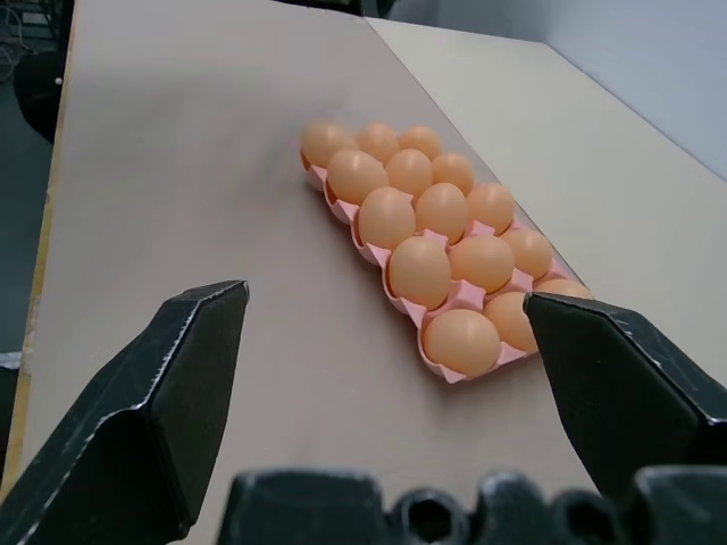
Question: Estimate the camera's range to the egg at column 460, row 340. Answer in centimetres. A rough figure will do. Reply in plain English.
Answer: In this image, the depth of the egg at column 460, row 340 is roughly 25 centimeters.

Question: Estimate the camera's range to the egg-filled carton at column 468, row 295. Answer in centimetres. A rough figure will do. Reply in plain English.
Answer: In this image, the depth of the egg-filled carton at column 468, row 295 is roughly 28 centimeters.

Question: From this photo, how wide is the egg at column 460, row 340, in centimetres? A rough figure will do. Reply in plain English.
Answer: To grasp the egg at column 460, row 340, the gripper must open about 4 centimeters.

